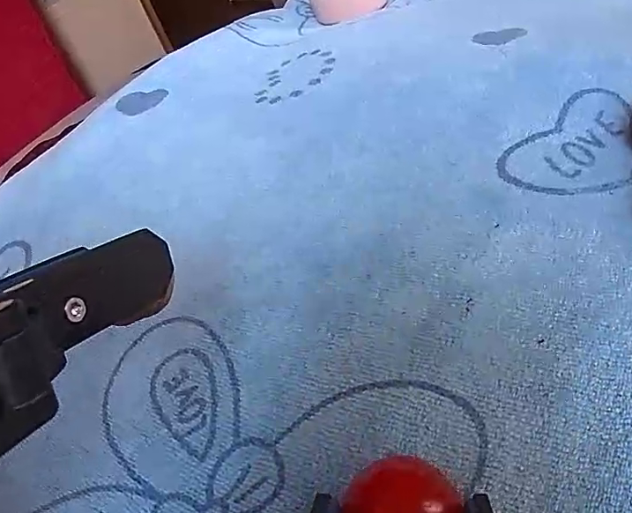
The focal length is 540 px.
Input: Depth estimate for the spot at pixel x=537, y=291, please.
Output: 159 mm
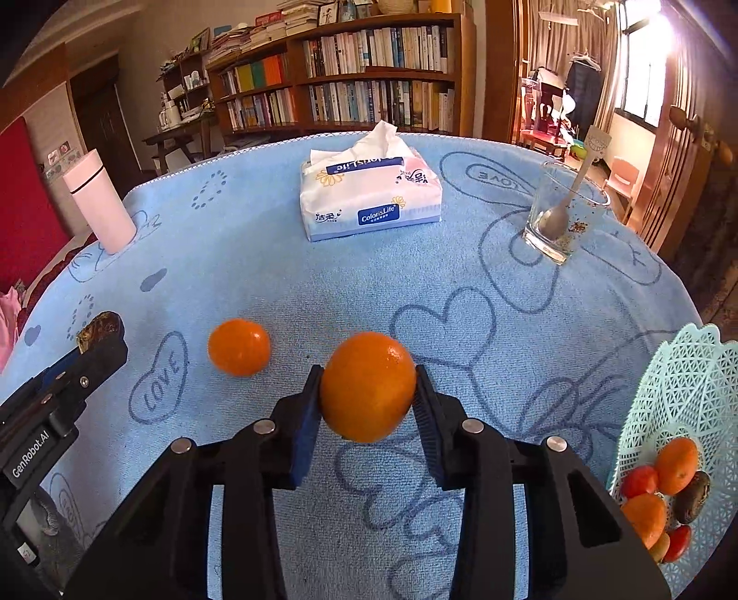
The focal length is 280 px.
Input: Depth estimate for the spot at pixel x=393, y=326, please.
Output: 187 mm
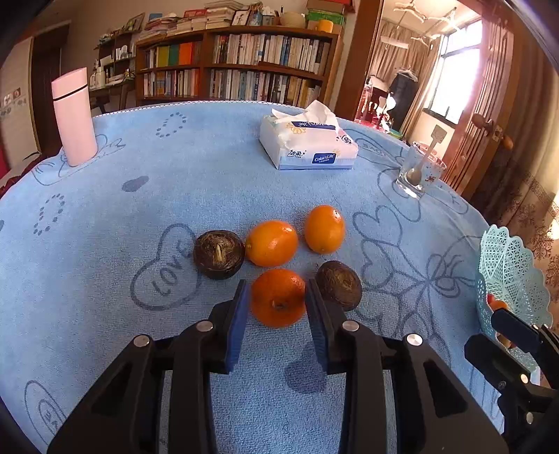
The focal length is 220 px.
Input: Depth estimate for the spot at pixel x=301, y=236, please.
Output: 196 mm
